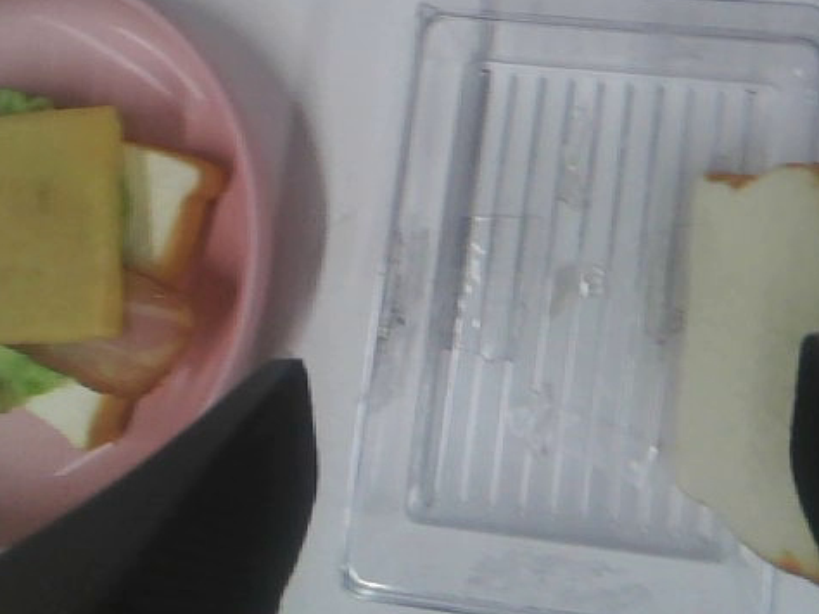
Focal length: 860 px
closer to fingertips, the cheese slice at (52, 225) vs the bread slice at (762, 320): the bread slice
